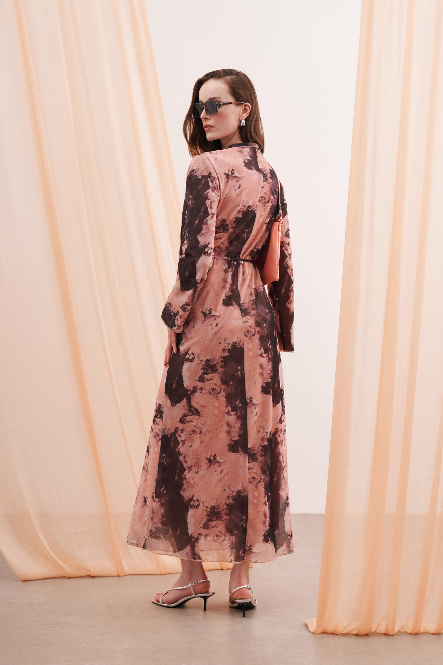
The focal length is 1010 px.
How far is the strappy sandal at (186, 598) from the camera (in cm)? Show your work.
Edge pixels: (162, 606), (214, 592)
True span ≈ 18.4 cm
Span in the image = √((214 − 162)² + (606 − 592)²) = 54 px
Depth = focal length × true span / span in the image = 1010 × 18.4 / 54 = 344.1 cm
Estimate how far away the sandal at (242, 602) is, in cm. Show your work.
Edge pixels: (243, 585), (243, 617)
True span ≈ 10.8 cm
Span in the image = 617 − 585 = 32 px
Depth = focal length × true span / span in the image = 1010 × 10.8 / 32 = 340.9 cm
